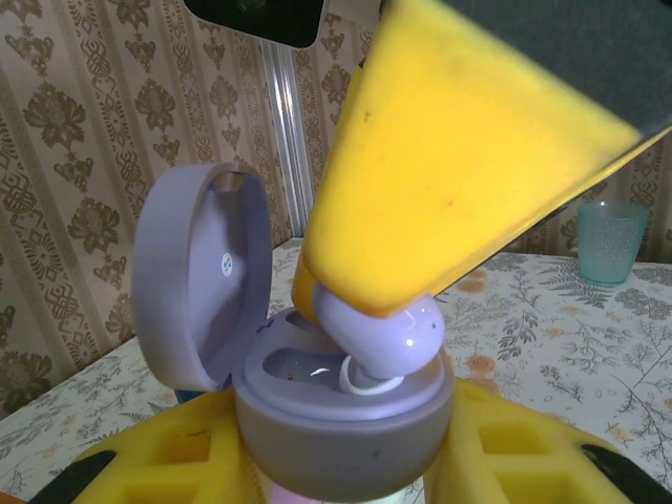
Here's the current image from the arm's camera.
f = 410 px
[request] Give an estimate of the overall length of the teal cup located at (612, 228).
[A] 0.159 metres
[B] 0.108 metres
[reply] B
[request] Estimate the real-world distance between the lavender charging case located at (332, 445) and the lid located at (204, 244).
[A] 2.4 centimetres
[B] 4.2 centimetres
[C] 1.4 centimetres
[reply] B
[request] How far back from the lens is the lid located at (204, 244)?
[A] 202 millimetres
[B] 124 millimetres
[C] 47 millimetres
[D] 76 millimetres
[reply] D
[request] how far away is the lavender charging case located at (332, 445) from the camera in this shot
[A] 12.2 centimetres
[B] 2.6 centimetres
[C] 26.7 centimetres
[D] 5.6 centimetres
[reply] D
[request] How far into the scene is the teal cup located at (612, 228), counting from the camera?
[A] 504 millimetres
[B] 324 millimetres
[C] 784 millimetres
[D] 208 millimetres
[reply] A
